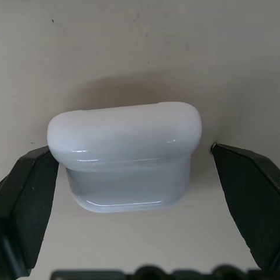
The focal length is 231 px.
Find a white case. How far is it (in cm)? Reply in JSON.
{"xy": [126, 159], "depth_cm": 7.8}
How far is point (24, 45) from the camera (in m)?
0.084
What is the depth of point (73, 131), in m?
0.073
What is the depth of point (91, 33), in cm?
8.2
